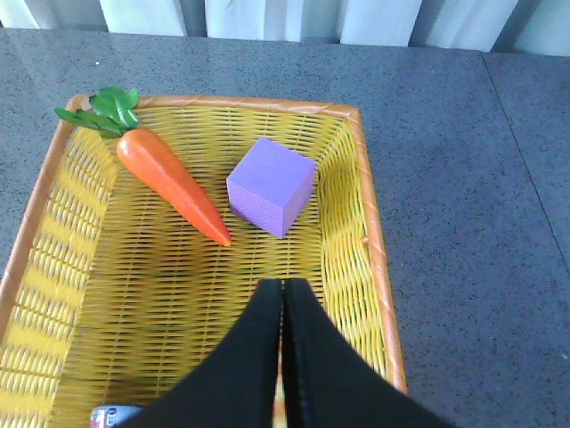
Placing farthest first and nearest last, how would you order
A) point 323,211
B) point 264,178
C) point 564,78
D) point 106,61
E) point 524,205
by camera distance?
point 564,78 → point 106,61 → point 524,205 → point 323,211 → point 264,178

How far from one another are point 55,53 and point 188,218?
323mm

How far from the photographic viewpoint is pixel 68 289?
0.370 metres

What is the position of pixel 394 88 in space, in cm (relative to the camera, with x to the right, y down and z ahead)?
(14.6, -14.8, 56.9)

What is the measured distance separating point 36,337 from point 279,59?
0.428 metres

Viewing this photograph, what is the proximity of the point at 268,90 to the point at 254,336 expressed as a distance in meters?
0.501

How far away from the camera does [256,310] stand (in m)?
0.093

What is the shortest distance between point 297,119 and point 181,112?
11.8 cm

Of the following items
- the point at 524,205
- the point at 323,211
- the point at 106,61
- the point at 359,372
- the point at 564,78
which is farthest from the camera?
the point at 564,78

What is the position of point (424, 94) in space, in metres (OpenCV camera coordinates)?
(0.183, -0.140, 0.567)

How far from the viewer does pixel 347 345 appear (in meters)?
0.081

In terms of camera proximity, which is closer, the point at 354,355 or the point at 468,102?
the point at 354,355

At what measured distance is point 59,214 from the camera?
37.5cm

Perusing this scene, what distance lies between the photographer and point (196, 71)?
56.6 cm

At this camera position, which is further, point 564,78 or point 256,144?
point 564,78

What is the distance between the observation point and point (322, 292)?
0.403 m

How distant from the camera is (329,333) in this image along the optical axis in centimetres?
8.4

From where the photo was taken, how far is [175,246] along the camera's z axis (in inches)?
16.47

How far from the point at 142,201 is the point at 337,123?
0.214 m

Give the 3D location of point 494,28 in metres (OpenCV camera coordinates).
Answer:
(0.288, -0.236, 0.600)

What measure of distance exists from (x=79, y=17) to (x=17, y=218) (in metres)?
0.313

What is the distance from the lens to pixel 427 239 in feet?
1.486

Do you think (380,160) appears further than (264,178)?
Yes
